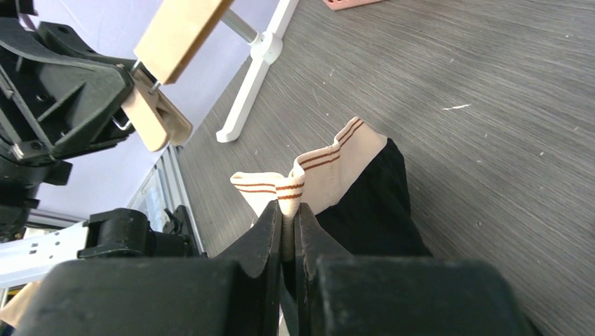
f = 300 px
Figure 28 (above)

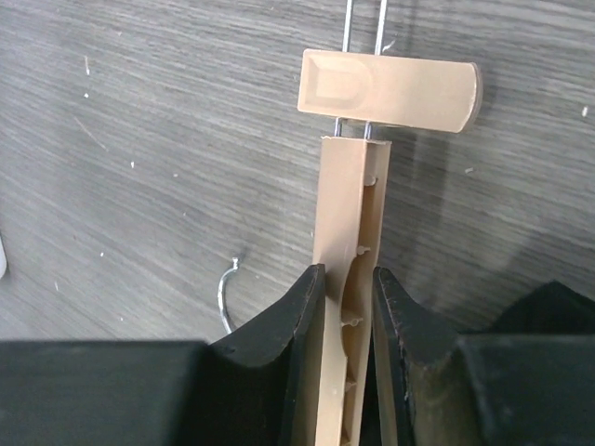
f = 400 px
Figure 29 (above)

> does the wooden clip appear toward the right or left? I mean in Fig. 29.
right
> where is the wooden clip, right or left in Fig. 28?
left
